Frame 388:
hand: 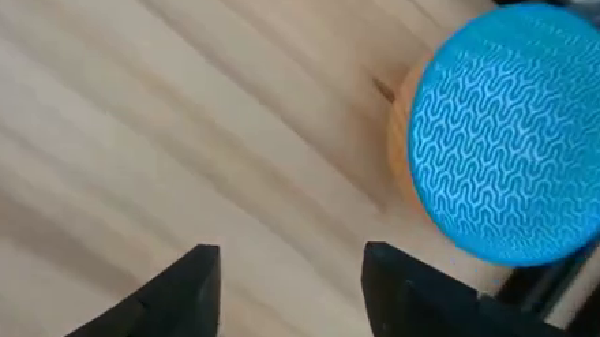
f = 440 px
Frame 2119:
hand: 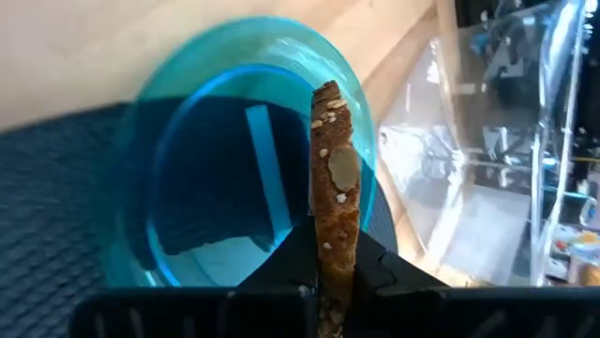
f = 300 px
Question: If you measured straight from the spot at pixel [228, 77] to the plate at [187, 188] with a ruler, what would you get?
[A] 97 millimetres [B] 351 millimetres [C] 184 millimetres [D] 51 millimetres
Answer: D

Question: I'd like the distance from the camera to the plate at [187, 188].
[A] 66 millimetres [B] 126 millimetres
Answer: B

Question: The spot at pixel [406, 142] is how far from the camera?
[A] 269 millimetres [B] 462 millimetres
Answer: A

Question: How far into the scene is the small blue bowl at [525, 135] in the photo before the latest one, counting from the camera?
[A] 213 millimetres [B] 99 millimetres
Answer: A

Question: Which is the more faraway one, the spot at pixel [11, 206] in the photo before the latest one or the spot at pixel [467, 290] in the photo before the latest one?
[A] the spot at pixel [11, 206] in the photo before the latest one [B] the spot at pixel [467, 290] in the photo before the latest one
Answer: A

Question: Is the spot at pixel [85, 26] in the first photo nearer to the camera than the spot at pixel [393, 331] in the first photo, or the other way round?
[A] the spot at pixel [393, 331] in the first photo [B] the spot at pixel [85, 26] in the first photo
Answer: A

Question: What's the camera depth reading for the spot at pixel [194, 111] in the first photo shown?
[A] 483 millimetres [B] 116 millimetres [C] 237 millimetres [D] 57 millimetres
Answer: C

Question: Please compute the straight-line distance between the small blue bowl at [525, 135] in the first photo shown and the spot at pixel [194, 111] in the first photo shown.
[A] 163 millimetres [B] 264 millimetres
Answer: A

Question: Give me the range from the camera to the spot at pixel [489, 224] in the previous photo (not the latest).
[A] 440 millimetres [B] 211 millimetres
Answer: B

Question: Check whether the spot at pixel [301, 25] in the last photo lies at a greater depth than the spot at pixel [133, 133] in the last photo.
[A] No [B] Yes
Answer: B

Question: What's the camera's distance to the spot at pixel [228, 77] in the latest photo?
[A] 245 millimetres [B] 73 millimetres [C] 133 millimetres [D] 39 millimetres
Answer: C

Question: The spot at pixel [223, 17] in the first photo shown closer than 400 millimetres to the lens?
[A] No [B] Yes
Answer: B

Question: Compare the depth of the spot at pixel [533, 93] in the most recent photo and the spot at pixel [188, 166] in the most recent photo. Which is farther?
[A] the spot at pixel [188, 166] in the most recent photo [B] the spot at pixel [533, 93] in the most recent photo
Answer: B

